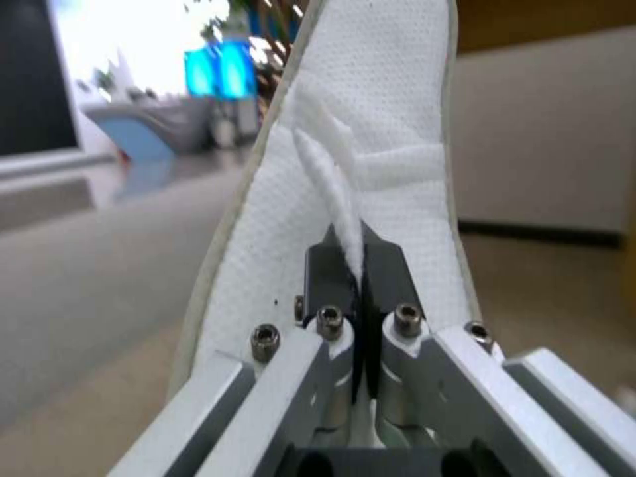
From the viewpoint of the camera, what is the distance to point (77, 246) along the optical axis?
1.703 m

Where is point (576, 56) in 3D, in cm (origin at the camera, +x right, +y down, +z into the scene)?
(91.8, -47.6, 113.3)

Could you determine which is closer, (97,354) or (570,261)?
(97,354)

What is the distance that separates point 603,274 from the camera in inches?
38.61

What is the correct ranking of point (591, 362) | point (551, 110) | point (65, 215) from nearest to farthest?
1. point (591, 362)
2. point (551, 110)
3. point (65, 215)

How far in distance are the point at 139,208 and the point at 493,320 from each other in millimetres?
2325

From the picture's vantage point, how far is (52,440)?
25.85 inches

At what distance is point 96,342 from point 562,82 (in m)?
1.704

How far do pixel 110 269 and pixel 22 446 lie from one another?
82.3 centimetres

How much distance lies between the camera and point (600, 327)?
777 millimetres

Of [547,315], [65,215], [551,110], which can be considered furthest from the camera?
[65,215]

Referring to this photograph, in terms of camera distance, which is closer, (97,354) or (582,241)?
(97,354)

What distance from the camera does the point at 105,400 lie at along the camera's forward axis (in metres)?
0.739

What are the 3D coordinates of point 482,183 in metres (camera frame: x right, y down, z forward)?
(0.702, -0.167, 1.368)

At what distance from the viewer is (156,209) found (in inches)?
87.87

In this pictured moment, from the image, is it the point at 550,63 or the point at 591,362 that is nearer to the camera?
the point at 591,362

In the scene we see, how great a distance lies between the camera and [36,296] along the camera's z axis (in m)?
1.215

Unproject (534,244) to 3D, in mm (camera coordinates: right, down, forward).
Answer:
(821, 28, 1207)

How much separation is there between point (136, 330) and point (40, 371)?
233 millimetres

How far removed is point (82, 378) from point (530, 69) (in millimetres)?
1645

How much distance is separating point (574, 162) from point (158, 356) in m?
1.502

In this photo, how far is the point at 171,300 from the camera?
1109 millimetres

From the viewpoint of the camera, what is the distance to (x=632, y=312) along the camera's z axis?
794mm
